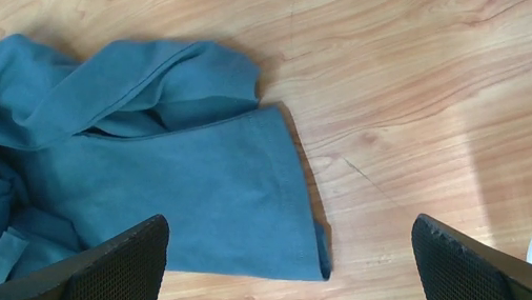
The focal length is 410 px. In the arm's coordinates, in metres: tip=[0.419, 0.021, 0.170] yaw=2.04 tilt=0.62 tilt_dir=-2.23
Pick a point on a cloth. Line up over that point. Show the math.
Cloth: pixel (80, 150)
Going straight down, the gripper lands at: (357, 135)
Error right in the picture: about -0.241 m
Error up in the picture: about -0.027 m
Picture right, in the arm's axes = (cos(yaw), sin(yaw)) = (cos(2.04), sin(2.04)) = (-0.452, 0.892)
Picture up, in the arm's axes = (-sin(yaw), cos(yaw)) = (-0.892, -0.452)
Move = error right * picture right + error up * picture up = -0.241 * (-0.452, 0.892) + (-0.027) * (-0.892, -0.452) = (0.133, -0.203) m
New position = tip + move = (0.419, 0.021) + (0.133, -0.203) = (0.552, -0.182) m
Length of the move = sqrt(0.133^2 + (-0.203)^2) = 0.243 m
Already lined up (within 0.02 m)? 0.243 >= 0.02, so no
